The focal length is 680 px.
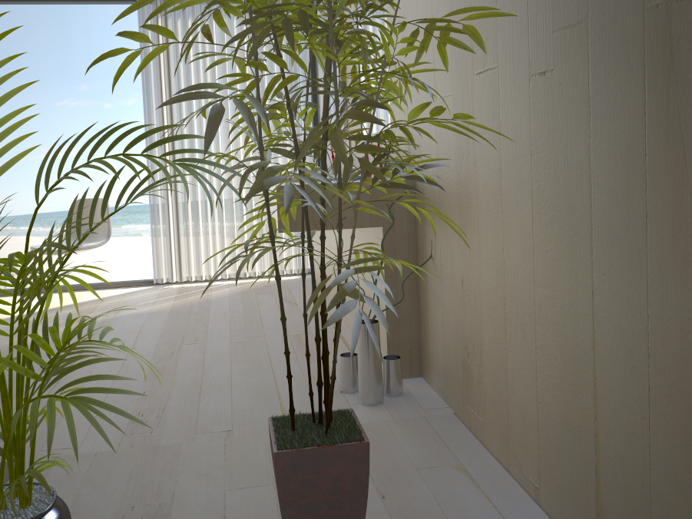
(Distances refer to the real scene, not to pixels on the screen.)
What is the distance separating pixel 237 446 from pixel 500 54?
1.38m

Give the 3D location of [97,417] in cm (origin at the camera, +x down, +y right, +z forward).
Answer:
(55, -86, 242)

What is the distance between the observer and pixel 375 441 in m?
2.12

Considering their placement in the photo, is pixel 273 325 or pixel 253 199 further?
pixel 253 199

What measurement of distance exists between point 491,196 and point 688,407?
86cm

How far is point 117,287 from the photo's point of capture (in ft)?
16.3

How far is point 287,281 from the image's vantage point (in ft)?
16.3

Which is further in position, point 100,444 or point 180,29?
point 180,29

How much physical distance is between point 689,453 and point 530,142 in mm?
758

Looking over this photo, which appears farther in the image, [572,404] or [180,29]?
[180,29]

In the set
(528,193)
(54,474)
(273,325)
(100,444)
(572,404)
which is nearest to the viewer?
(572,404)

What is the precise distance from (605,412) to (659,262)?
1.20 ft

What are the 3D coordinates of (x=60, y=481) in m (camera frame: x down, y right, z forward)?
(0.61, -0.79, 1.95)

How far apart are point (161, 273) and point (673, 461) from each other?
4179 mm

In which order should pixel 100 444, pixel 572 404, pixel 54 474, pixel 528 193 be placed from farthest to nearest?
pixel 100 444 → pixel 54 474 → pixel 528 193 → pixel 572 404

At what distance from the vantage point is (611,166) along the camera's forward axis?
126 cm

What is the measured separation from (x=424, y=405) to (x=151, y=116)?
323 cm

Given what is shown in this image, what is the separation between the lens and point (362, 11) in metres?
1.36

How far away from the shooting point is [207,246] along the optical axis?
4.93m

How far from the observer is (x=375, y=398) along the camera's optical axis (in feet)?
7.91

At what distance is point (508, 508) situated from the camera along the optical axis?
1698 mm

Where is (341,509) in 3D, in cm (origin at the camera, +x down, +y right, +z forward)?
(52, -1, 148)

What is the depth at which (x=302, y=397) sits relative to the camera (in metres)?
2.53
